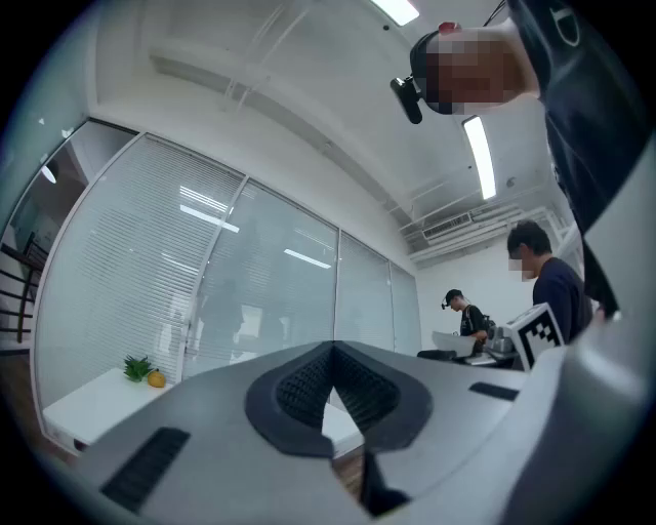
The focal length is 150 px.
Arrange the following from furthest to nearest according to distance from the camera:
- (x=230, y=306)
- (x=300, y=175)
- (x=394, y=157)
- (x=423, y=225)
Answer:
1. (x=423, y=225)
2. (x=394, y=157)
3. (x=300, y=175)
4. (x=230, y=306)

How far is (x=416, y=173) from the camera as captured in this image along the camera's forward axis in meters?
2.188

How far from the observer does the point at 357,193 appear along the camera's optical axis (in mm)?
2510

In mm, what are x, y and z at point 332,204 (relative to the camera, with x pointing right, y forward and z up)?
(46, 1937, 752)

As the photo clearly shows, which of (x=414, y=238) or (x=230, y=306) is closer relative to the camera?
(x=230, y=306)

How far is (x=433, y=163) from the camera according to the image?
195.2 cm

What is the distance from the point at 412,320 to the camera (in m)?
2.529

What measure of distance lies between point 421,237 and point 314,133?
319.3 cm

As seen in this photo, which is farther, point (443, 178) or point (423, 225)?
point (423, 225)

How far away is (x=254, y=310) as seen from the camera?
96.7cm

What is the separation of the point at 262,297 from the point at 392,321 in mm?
1808

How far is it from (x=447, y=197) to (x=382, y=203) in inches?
51.56

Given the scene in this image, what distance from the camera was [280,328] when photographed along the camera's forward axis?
1.043 meters

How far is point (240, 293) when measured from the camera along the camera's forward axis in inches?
36.84

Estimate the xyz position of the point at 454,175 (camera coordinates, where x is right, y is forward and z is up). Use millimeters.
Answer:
(2161, 2024, 1492)

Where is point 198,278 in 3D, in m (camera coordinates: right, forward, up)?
(-0.799, 0.778, -0.099)

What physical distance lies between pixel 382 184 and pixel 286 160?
5.354 feet

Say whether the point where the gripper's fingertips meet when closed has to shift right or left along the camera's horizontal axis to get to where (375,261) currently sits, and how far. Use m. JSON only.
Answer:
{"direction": "right", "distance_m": 0.675}

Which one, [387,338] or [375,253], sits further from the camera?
[375,253]

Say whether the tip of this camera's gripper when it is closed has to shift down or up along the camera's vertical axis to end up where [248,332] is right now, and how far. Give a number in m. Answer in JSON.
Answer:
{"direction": "down", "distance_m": 0.407}

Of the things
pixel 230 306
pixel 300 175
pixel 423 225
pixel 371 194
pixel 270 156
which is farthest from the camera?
pixel 423 225

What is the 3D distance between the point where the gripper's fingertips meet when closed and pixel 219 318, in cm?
101.2

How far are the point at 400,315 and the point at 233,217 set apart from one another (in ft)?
8.266

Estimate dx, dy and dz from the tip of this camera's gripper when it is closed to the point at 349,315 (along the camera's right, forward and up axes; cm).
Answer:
(19.7, 142.6, -49.4)

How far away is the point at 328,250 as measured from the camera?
1.635m

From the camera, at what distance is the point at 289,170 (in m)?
1.597

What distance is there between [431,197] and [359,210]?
1578 mm
